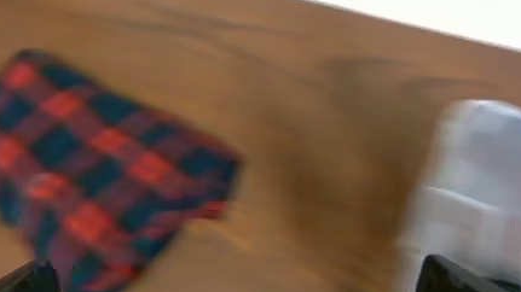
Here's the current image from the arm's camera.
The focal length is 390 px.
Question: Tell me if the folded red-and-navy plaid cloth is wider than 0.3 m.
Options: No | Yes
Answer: No

